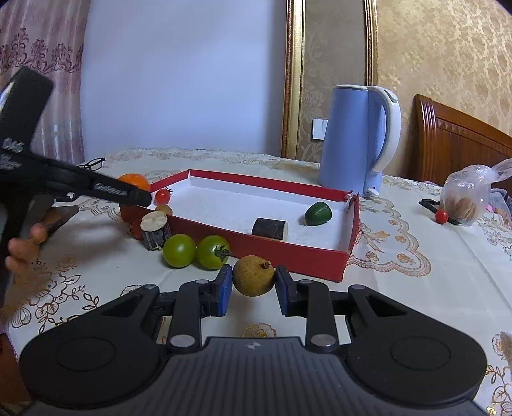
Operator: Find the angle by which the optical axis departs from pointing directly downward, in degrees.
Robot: 67
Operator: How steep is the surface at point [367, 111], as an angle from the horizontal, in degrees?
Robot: 85
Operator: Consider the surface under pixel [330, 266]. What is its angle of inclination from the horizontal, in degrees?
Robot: 89
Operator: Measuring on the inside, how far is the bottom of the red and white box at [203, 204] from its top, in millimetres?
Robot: 32
